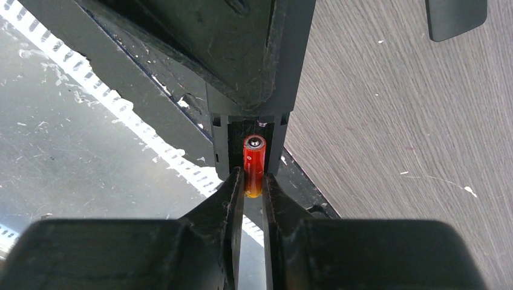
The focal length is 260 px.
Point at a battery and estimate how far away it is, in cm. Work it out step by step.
Position in the image: (253, 141)
Opposite edges: (244, 166), (264, 166)
Size in pixels = 264 - 244 = 20 px
Physical size: about 1.0 cm
Distance from the camera = focal length * physical size / size in pixels = 260 * 1.0 / 20 = 13.0 cm
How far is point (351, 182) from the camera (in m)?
0.316
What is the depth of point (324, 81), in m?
0.244
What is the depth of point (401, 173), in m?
0.302
